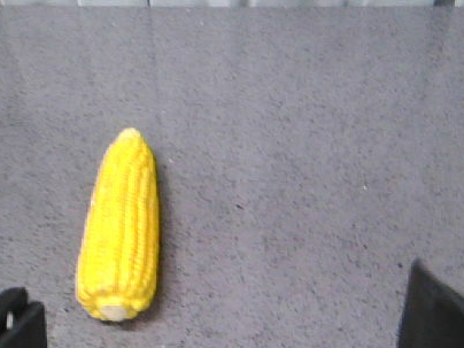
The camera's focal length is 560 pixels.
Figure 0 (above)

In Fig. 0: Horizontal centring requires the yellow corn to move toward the right.
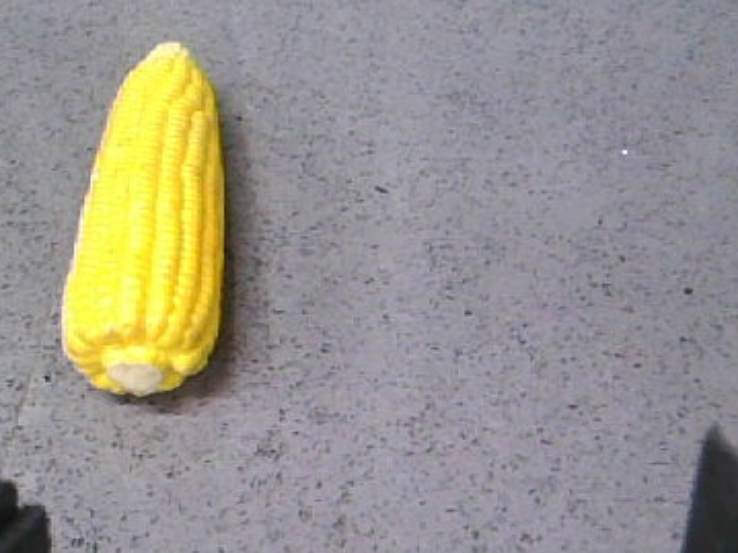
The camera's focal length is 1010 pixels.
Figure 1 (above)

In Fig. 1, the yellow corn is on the left.
